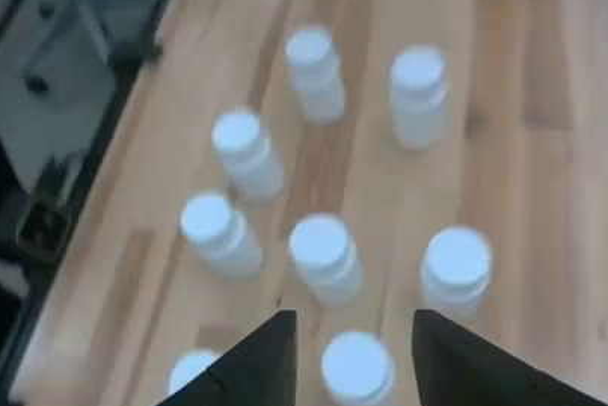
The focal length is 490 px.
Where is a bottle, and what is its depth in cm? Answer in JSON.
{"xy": [239, 135], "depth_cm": 34.5}
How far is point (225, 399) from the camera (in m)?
0.065
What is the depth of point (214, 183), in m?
0.419
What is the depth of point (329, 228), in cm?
30.0
